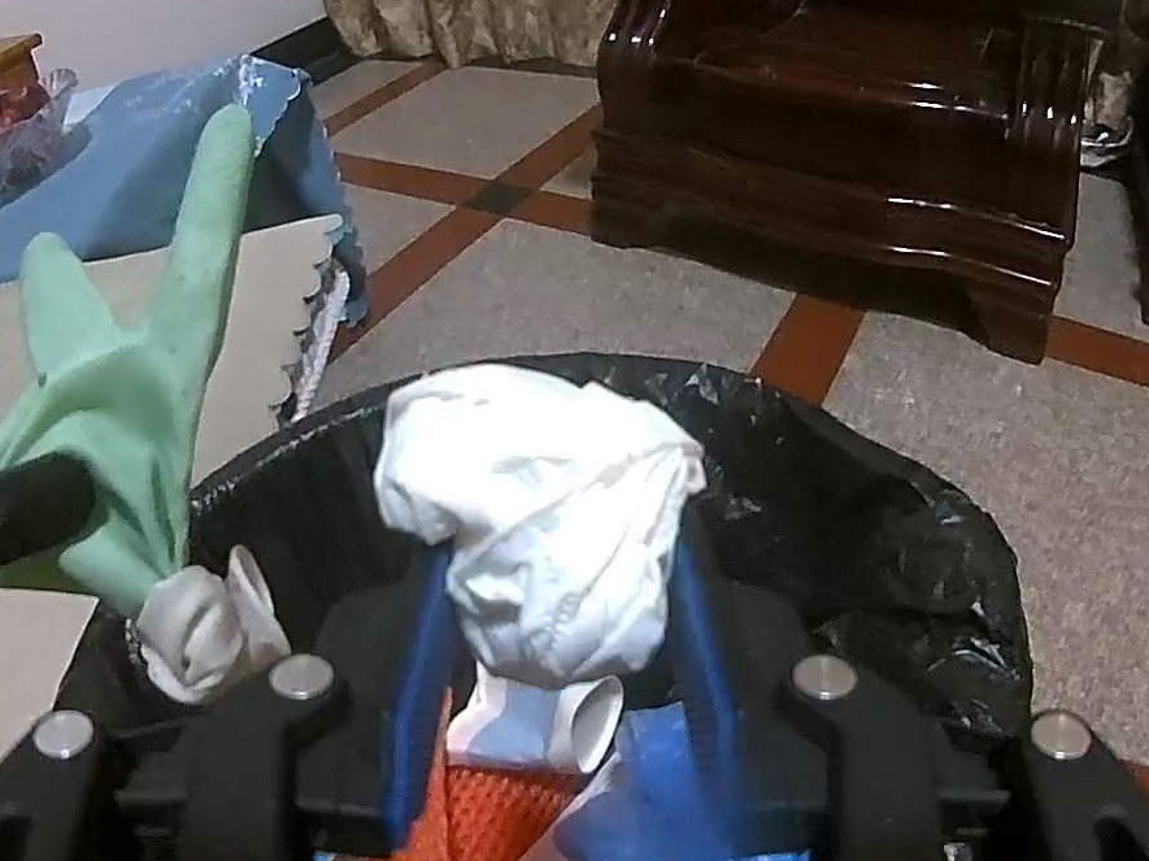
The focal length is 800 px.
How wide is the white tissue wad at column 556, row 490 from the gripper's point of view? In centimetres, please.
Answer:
That'd be about 4.2 centimetres.
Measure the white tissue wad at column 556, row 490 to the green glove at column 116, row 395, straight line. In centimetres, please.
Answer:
roughly 11.0 centimetres
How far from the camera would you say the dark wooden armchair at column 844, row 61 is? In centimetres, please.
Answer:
That's 112.6 centimetres.
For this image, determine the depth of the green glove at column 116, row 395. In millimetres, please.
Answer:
Approximately 153 millimetres.
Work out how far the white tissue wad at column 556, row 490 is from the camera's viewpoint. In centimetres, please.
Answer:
I'd estimate 9.9 centimetres.
